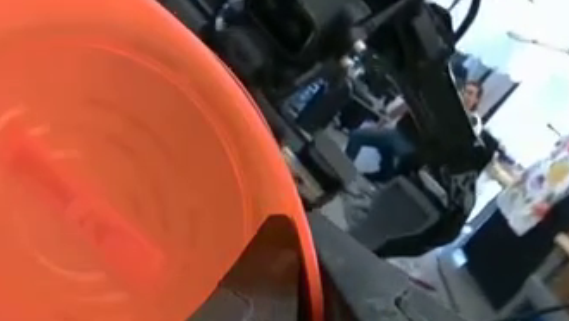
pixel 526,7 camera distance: 212 inches
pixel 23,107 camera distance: 5 inches
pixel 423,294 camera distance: 3 inches
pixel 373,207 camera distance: 25 inches
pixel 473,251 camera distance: 187 inches
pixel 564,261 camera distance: 132 inches
